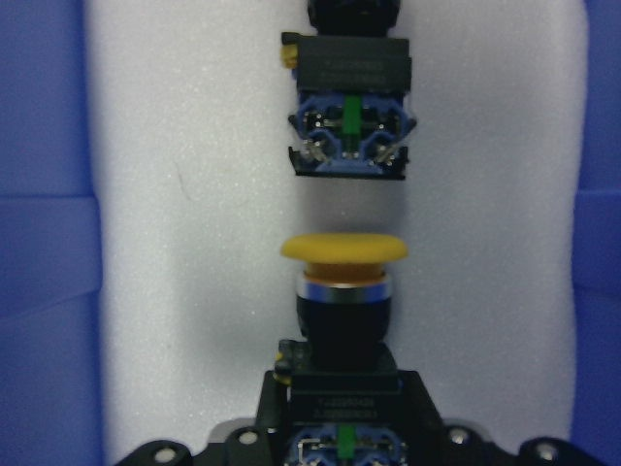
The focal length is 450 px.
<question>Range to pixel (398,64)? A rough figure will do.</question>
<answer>13 cm</answer>
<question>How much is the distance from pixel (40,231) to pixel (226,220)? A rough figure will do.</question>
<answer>6 cm</answer>
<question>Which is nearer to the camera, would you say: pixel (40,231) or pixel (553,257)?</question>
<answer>pixel (40,231)</answer>
